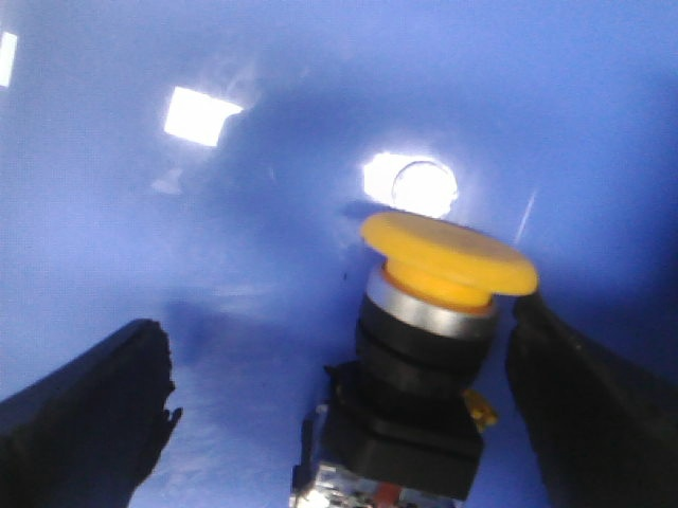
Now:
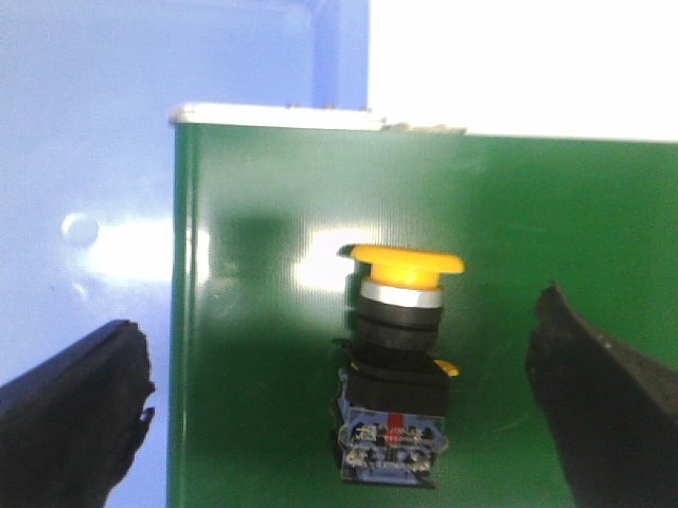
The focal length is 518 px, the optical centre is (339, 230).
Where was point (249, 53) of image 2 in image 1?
out of view
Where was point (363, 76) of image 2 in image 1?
out of view
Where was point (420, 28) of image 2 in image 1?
out of view
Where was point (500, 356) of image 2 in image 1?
out of view
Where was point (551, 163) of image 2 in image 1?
out of view
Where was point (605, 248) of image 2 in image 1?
out of view
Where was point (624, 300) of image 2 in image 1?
out of view
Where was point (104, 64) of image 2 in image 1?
out of view
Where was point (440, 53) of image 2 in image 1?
out of view
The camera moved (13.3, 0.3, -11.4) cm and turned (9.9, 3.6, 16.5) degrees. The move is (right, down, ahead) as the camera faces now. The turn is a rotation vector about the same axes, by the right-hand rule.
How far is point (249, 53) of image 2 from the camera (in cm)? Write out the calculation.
Match in image 1: out of view, so can't triangulate
Depth ≈ 26.0 cm
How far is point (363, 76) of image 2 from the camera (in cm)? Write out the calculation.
Match in image 1: out of view, so can't triangulate
Depth ≈ 24.3 cm
